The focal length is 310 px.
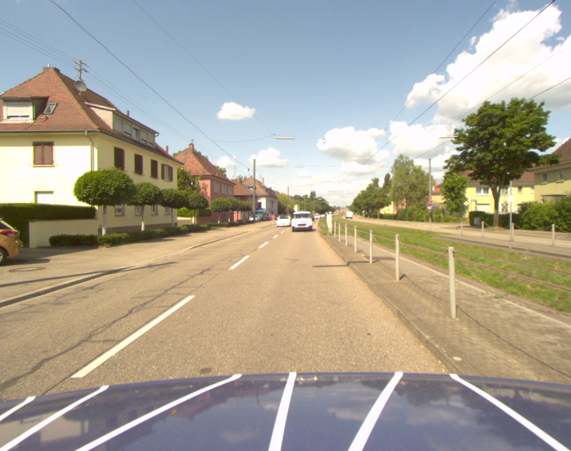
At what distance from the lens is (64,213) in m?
17.0

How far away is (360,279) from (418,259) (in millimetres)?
5346

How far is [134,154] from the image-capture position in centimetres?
2345

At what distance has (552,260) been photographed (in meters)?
11.0

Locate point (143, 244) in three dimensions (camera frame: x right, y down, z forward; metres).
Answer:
(-7.89, 1.04, 17.66)

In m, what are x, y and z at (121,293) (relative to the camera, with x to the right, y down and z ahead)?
(-3.76, 1.54, 7.33)

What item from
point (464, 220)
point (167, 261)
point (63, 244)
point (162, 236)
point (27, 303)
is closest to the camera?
point (27, 303)

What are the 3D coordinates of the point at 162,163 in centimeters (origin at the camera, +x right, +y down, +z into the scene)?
(-1091, -551, 2792)

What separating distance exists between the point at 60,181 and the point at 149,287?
16.4 metres

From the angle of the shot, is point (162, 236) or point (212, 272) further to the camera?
point (162, 236)

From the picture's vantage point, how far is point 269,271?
9342 mm

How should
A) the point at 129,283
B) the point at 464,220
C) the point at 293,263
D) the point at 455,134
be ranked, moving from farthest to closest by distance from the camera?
the point at 464,220 > the point at 455,134 > the point at 293,263 > the point at 129,283

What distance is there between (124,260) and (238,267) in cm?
523

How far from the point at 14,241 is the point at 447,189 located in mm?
51655

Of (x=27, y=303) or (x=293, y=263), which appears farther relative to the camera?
(x=293, y=263)

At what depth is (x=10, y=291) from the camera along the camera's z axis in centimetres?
735

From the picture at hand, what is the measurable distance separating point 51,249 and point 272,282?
13.0 meters

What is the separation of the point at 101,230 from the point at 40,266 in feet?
32.3

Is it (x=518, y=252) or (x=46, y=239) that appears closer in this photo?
(x=518, y=252)

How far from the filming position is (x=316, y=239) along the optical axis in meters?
20.1

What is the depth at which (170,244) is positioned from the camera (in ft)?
57.4

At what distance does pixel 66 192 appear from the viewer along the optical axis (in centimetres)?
1965

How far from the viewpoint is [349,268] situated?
8.92 m
